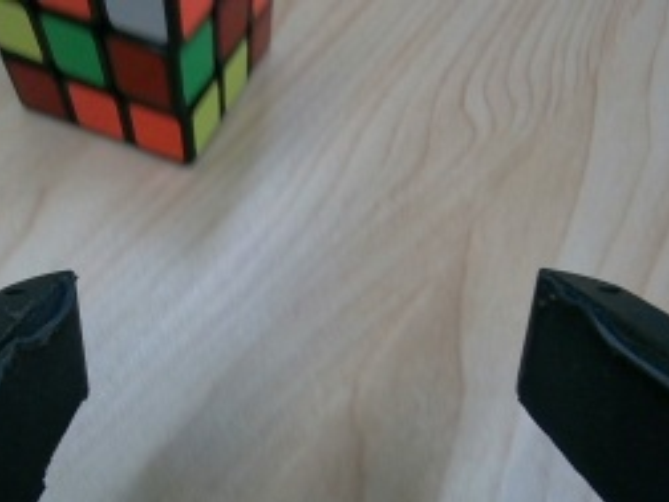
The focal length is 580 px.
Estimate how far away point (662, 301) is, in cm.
14.4
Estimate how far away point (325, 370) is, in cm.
13.2
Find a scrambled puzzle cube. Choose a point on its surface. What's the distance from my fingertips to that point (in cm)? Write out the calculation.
Where the fingertips would meet: pixel (317, 329), depth ≈ 11.2 cm
Scrambled puzzle cube: pixel (134, 67), depth ≈ 13.5 cm
Forward = object depth - fingertip depth = 13.5 - 11.2 = 2.3 cm
Right of the fingertips ≈ -4.1 cm
Down from the fingertips ≈ -6.1 cm
Total distance = √(forward² + right² + down²) = √(2.3² + (-4.1)² + (-6.1)²) = 7.7 cm
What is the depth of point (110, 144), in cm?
16.1
